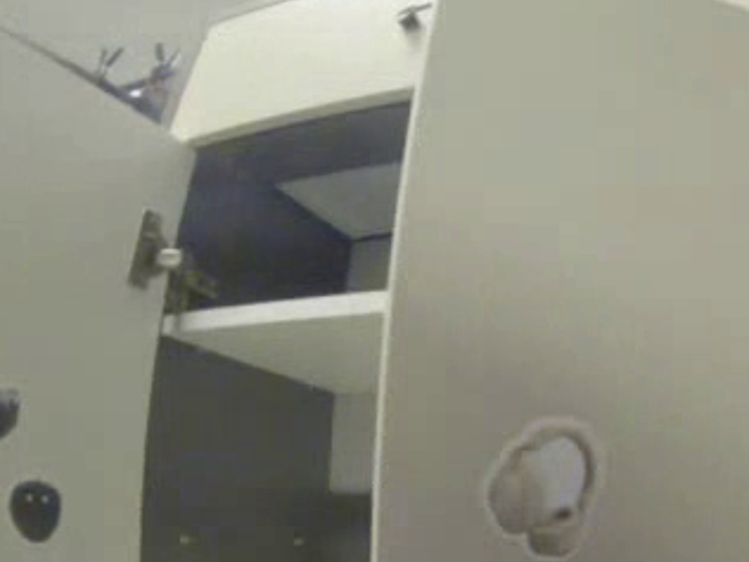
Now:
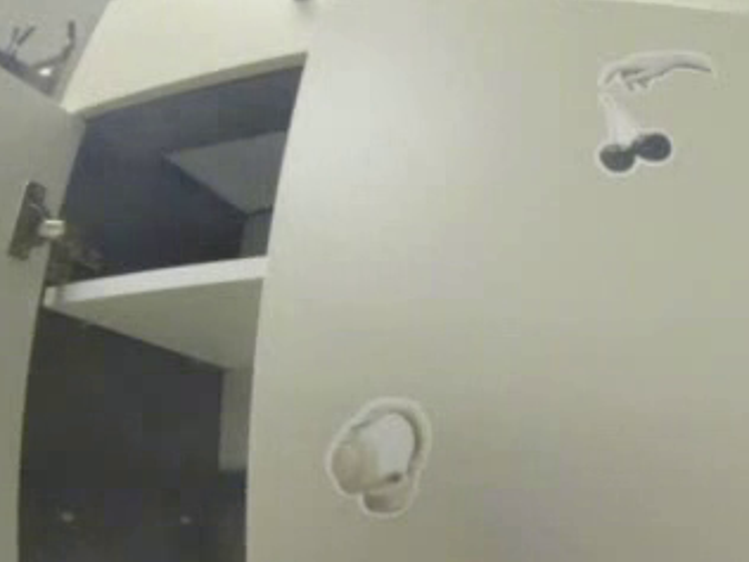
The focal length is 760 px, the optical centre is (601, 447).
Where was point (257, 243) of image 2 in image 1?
[370, 270]
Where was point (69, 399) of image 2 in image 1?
[189, 426]
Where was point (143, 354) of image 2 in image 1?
[258, 380]
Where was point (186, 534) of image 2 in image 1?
[298, 555]
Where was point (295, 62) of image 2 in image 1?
[407, 93]
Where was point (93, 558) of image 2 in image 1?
out of view
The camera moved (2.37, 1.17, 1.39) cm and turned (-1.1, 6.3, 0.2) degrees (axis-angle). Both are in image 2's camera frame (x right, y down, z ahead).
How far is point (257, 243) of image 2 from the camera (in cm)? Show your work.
Same point in image 1: (370, 270)
Lens distortion: too large to triangulate
Estimated depth ≈ 64.2 cm
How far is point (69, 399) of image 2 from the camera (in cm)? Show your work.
Same point in image 1: (189, 426)
Lens distortion: too large to triangulate
Estimated depth ≈ 42.1 cm
